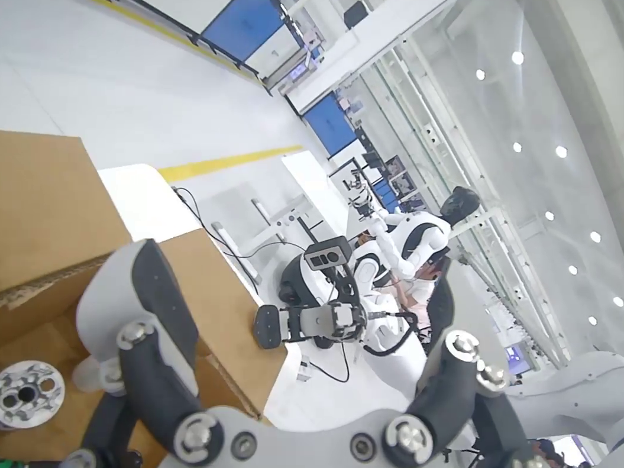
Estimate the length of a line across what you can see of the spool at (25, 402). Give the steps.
Physical size ~ 5.7 cm
Endpoints: (21, 361), (28, 427)
Apparent size = sqrt((28 - 21)**2 + (427 - 361)**2) = 66 px
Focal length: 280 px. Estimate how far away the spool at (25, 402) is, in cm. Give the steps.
Distance from the camera = focal length * physical size / apparent size = 280 * 5.7 / 66 = 24.2 cm
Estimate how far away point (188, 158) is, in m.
2.075
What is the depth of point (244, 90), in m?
4.137
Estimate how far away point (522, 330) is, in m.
5.922
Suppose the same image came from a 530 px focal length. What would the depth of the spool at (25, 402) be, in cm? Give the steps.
Distance from the camera = focal length * physical size / apparent size = 530 * 5.7 / 66 = 45.8 cm
